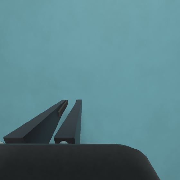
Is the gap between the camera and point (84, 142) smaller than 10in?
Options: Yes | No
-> Yes
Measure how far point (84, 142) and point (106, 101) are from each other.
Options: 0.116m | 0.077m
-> 0.116m
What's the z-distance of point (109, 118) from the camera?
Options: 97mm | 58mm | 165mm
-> 165mm
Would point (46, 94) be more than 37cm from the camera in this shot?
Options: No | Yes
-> No
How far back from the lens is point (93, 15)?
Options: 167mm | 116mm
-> 116mm
